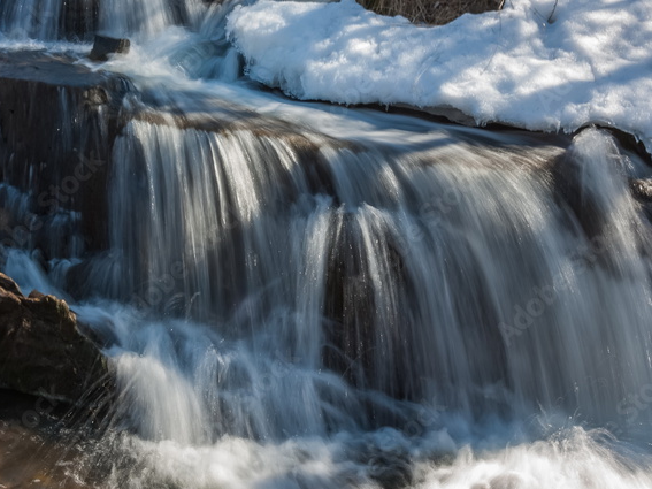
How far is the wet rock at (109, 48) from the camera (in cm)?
667.6
